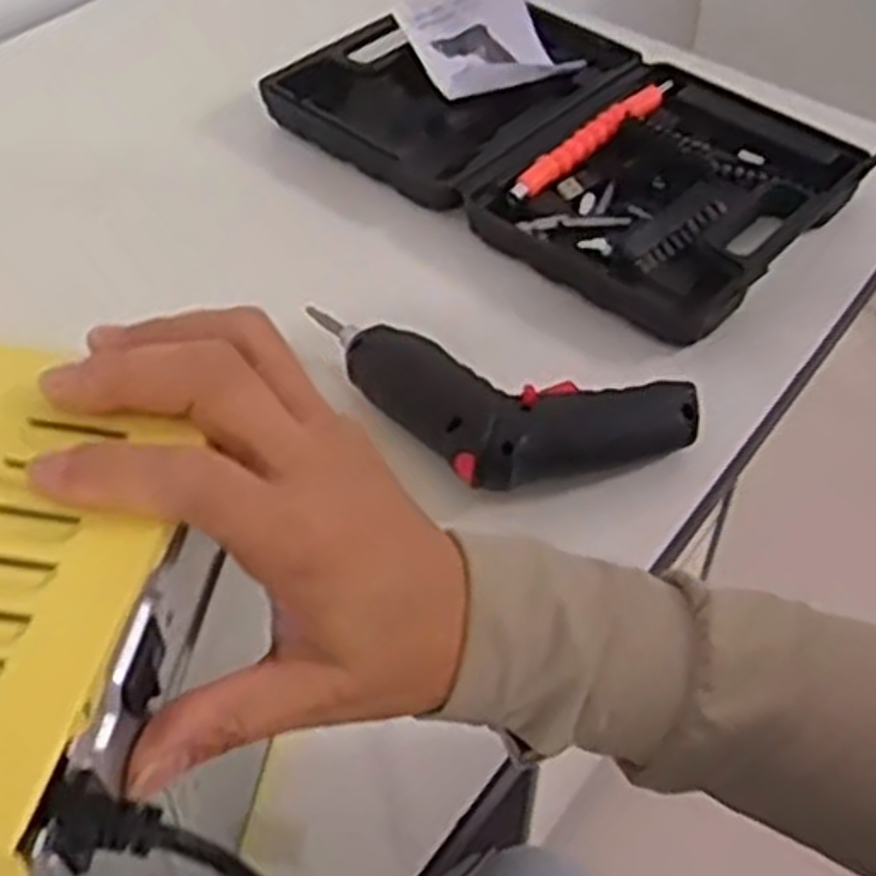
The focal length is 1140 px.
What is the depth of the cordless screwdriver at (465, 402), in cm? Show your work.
Opposite edges: (306, 313), (697, 389)
Real size across the line of sight: about 19.5 cm
Size in the image = sqrt((697 - 306)^2 + (389 - 313)^2) = 398 px
Distance = focal length * real size / size in the image = 1140 * 19.5 / 398 = 55.9 cm
